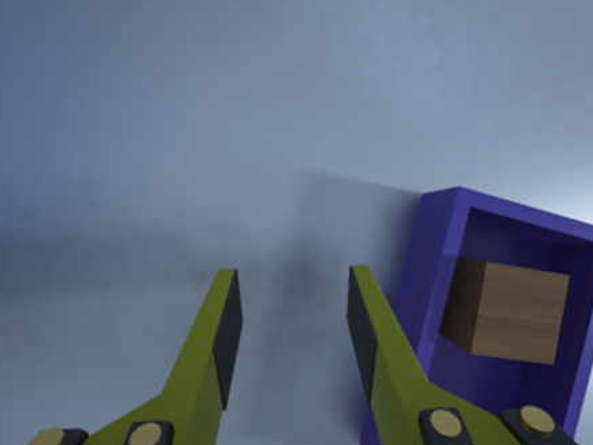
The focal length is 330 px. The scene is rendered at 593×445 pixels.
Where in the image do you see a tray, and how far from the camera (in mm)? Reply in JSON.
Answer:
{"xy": [507, 247], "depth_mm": 144}

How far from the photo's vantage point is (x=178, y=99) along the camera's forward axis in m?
0.13

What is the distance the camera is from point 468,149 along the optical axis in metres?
0.15

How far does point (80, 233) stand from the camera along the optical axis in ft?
0.43

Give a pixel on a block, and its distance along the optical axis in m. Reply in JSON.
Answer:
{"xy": [504, 310], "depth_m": 0.110}

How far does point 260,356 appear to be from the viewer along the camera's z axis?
0.14 meters

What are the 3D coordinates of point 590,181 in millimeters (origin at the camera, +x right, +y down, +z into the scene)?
(137, -19, 151)

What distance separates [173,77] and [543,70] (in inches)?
6.34

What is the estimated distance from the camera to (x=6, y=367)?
12.7cm

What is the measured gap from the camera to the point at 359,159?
0.463 feet

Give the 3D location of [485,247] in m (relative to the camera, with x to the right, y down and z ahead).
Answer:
(0.083, 0.011, 0.143)

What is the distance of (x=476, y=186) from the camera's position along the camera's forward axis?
146 millimetres

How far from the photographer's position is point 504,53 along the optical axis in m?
0.15

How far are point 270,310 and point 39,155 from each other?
0.350 feet
